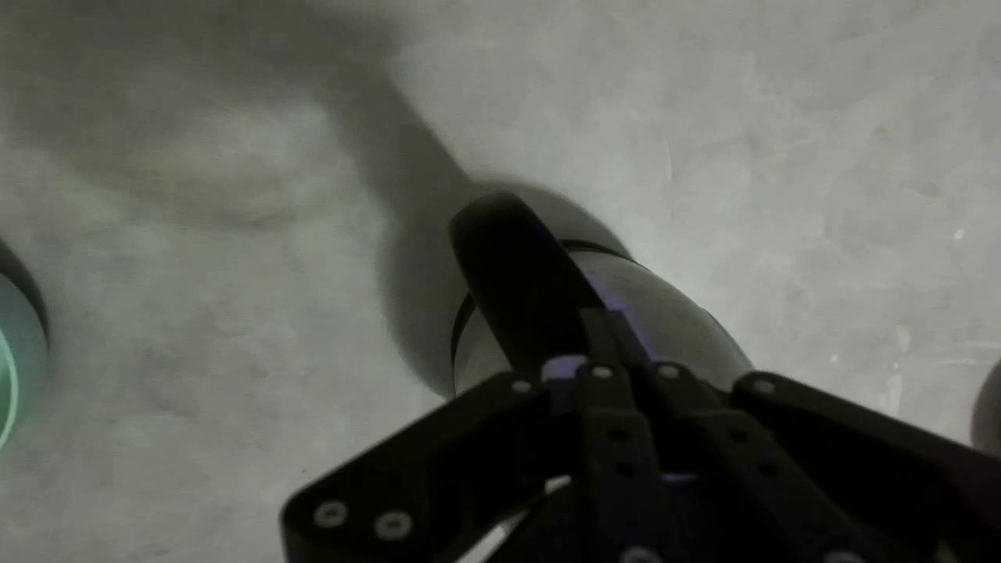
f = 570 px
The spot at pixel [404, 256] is 0 centimeters above the table.
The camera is 38 centimeters above the table.
